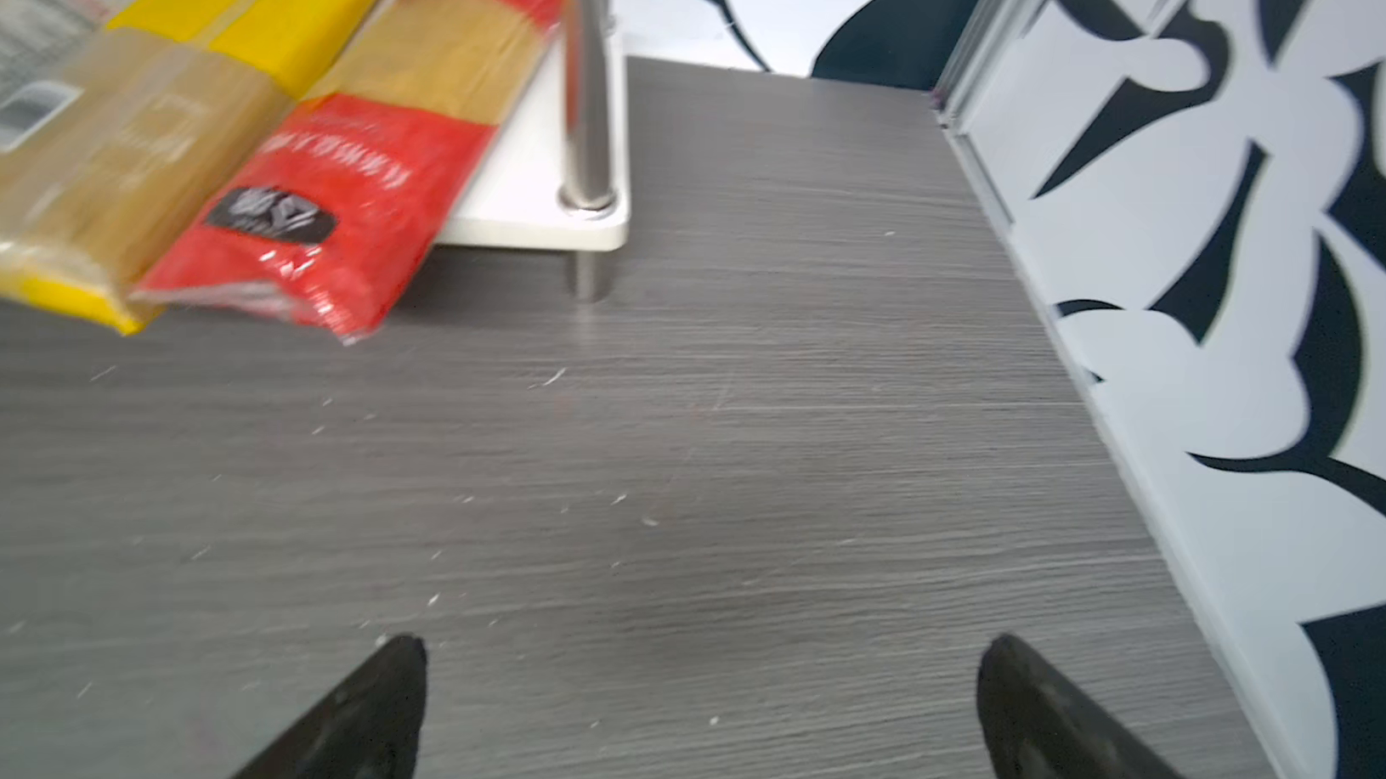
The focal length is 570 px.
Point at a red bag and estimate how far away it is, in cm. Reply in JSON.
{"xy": [352, 175], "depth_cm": 23.0}
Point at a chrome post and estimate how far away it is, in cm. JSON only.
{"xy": [585, 43], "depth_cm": 22.3}
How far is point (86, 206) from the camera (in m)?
0.206
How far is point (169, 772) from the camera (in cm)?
19.3
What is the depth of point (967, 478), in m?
0.316
